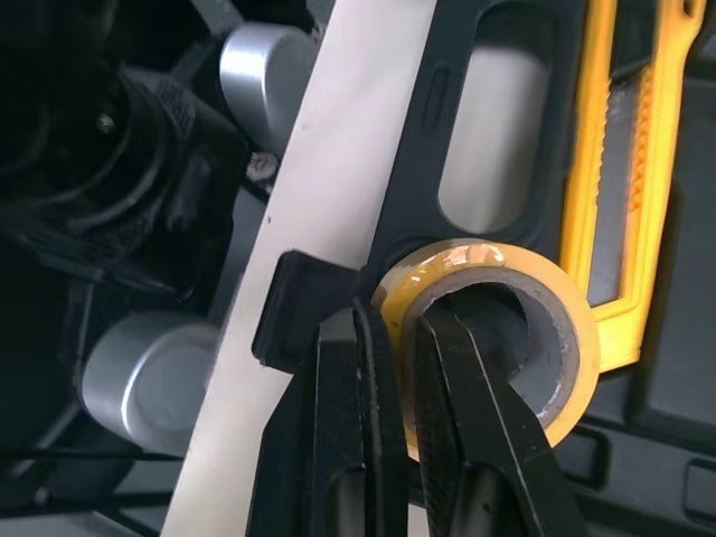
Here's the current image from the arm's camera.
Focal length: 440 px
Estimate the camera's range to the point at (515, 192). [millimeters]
Around 143 mm.
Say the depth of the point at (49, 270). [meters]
That's 0.276 m.
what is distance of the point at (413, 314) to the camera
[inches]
Depth: 3.5 in.
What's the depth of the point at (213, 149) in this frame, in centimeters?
29.1 cm.
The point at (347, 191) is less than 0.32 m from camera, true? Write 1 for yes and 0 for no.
1
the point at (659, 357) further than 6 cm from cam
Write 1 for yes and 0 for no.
1
